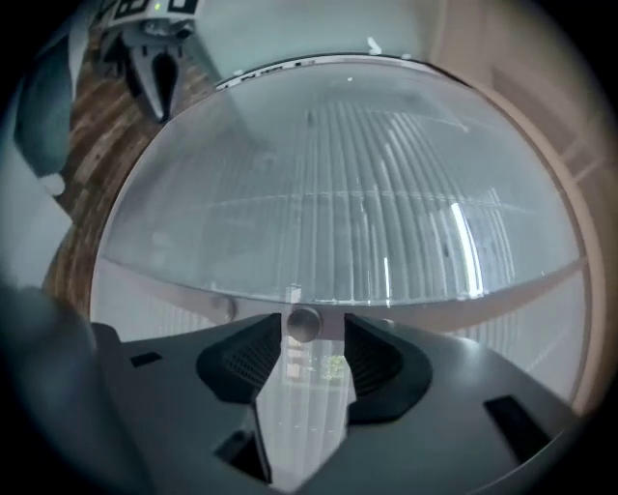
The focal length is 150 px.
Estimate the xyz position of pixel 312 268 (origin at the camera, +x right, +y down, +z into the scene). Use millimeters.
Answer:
(3, 28, 178)

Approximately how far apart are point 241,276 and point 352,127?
358 mm

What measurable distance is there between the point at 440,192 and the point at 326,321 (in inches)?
10.20

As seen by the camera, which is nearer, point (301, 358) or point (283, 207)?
point (301, 358)

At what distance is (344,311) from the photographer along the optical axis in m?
0.135

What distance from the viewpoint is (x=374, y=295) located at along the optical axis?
155 mm

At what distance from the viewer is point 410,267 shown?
15.9 centimetres

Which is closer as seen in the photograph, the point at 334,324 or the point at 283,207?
the point at 334,324

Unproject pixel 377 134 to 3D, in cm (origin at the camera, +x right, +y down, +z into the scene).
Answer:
(13.7, -22.7, 24.1)

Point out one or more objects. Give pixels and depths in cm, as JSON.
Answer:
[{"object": "small round metal knob", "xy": [301, 325], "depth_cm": 12.4}]

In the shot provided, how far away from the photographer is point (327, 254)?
0.181 meters

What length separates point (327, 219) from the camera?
0.644 ft

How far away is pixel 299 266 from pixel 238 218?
0.130 m

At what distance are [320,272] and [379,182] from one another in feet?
0.540

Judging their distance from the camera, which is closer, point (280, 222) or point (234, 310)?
point (234, 310)

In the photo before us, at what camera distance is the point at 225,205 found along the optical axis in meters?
0.234

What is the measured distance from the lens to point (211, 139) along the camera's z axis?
338 millimetres

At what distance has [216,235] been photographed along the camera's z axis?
216 mm
